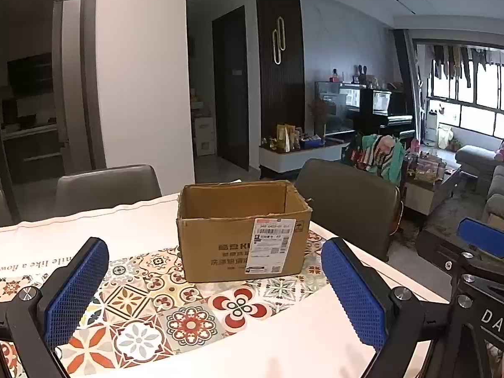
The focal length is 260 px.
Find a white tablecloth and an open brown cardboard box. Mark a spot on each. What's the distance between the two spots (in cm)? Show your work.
White tablecloth: at (142, 300), depth ≈ 42.2 cm
Open brown cardboard box: at (218, 220), depth ≈ 42.0 cm
Gap in the image plane ≈ 21.2 cm
Depth gap = 42.2 - 42.0 = 0.2 cm
Total distance = √(gap in the image plane² + depth gap²) = √(21.2² + 0.2²) = 21.2 cm
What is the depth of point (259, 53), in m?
2.637
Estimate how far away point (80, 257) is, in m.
0.091
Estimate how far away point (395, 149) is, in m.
1.227
